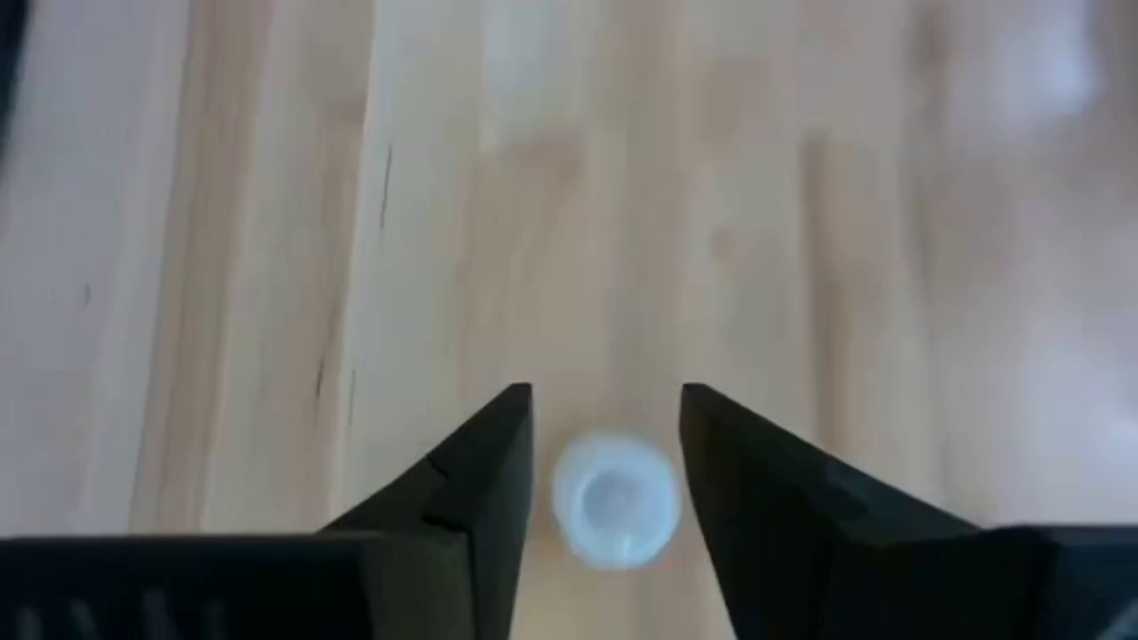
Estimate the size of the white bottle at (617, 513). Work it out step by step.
Real size ≈ 4.5 cm
Opposite edges: (617, 434), (617, 568)
Size in pixels = 568 - 434 = 134 px
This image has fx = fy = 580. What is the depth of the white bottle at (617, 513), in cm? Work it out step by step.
Depth = focal length × real size / size in pixels = 580 × 4.5 / 134 = 19.5 cm
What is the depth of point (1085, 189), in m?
0.234
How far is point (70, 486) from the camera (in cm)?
20.1
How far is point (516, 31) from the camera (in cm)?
24.2
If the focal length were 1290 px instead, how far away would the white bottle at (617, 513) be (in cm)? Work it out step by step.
Depth = focal length × real size / size in pixels = 1290 × 4.5 / 134 = 43.3 cm
